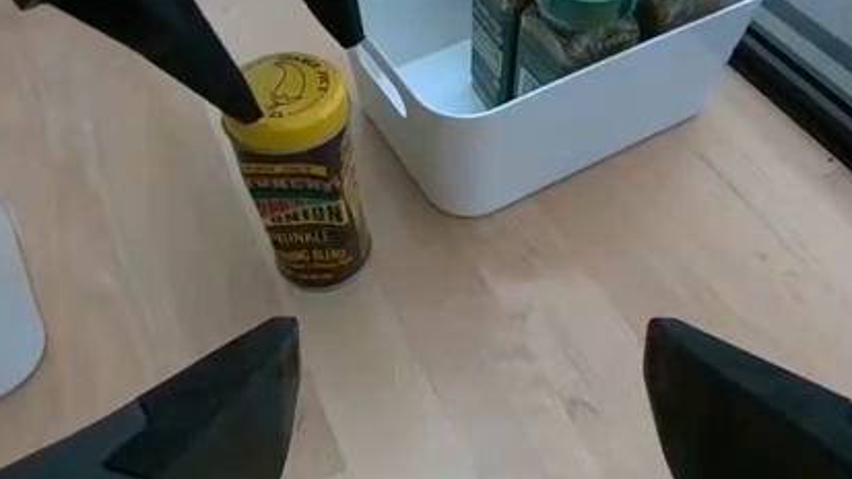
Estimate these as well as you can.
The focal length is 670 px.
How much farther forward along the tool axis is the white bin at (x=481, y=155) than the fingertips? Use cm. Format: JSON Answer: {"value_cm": 19.8}
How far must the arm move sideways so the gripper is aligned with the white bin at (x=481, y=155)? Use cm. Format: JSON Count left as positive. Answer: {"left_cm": -2.1}
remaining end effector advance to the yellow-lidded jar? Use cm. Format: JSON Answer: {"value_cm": 14.8}
